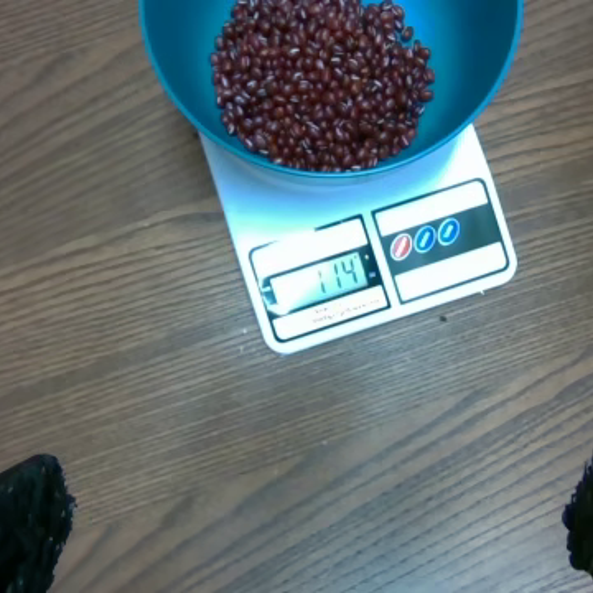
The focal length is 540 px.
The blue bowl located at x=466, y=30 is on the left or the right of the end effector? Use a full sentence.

The blue bowl located at x=466, y=30 lies to the gripper's right.

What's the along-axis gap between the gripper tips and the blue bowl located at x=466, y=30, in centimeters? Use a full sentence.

The approach-axis offset between the TCP and the blue bowl located at x=466, y=30 is 23.1 centimeters.

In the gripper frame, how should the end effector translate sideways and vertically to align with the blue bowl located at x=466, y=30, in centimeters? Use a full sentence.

The in-plane displacement from the gripper axis to the blue bowl located at x=466, y=30 amounts to 6.9 centimeters to the right and 7.5 centimeters up.

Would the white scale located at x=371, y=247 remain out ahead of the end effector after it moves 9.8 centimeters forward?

yep

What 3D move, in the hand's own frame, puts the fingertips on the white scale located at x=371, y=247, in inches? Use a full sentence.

The hand-frame displacement from the fingertips to the white scale located at x=371, y=247 is 0.9 inches to the right, 1.4 inches down and 8.4 inches forward.

